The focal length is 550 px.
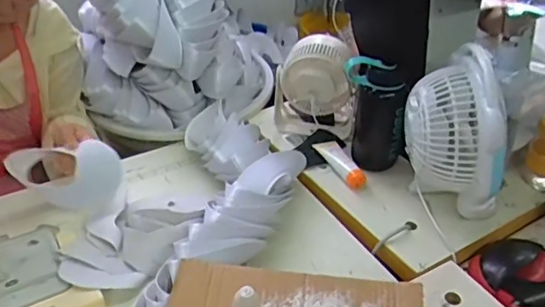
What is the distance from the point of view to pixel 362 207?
98.6 centimetres

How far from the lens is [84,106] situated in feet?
3.92

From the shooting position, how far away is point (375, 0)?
0.96 meters

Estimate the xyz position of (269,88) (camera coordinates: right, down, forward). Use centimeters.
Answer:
(-0.8, -15.5, 130.1)

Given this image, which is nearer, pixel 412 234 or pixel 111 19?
pixel 412 234

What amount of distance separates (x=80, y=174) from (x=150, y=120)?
26.2 cm

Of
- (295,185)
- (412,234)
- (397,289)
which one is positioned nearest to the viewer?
(397,289)

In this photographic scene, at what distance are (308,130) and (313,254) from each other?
0.34 metres

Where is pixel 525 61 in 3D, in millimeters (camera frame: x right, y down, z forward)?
(564, -205, 1214)

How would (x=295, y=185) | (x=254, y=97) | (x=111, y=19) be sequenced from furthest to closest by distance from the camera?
(x=254, y=97)
(x=111, y=19)
(x=295, y=185)

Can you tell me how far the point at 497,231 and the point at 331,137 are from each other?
0.38 meters

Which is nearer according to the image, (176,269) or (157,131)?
(176,269)

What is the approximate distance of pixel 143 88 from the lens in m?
1.17

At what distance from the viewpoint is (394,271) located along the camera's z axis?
2.883 feet

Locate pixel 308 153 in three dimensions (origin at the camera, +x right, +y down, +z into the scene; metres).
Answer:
(0.072, 0.001, 1.087)

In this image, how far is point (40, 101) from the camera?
1127mm

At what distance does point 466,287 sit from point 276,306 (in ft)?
1.01

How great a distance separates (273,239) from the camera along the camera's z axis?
91.1 centimetres

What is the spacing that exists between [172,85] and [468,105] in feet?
1.97

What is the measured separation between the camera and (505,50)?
1.23 meters

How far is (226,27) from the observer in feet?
4.20

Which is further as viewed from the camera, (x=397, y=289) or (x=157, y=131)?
(x=157, y=131)

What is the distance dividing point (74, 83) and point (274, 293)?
69.7 cm
